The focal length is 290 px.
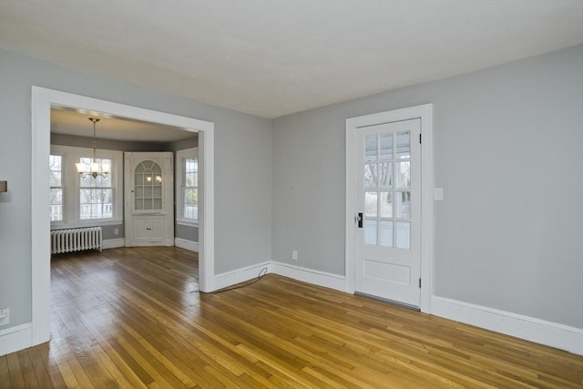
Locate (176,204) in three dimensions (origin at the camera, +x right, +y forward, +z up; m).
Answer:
(-2.86, 7.21, -0.25)

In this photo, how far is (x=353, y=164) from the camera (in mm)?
3861

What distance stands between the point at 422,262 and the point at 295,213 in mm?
1963

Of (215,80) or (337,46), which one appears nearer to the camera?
(337,46)

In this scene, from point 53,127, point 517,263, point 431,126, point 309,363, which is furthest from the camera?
point 53,127

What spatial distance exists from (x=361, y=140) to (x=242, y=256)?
2435 mm

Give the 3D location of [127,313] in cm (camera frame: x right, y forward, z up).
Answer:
(-183, 322, -133)

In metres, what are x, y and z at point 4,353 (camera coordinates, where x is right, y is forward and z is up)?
(-2.38, 2.40, -1.32)

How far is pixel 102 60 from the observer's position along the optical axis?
8.78ft

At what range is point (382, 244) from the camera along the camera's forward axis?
11.9ft

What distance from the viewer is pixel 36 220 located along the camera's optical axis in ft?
8.51

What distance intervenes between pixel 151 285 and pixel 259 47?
3.56 metres

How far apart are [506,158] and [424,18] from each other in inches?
63.8

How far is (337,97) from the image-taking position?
12.5 ft

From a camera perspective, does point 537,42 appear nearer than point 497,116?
Yes

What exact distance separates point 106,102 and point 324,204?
9.54 ft

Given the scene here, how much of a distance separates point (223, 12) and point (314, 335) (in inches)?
110

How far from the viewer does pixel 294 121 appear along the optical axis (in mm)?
4531

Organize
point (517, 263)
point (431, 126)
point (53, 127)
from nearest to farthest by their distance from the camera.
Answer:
point (517, 263)
point (431, 126)
point (53, 127)

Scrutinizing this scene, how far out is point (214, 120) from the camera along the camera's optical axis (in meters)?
4.07

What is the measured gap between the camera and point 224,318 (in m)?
3.15

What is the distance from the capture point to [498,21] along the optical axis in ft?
6.82

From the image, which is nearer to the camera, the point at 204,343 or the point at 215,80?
the point at 204,343
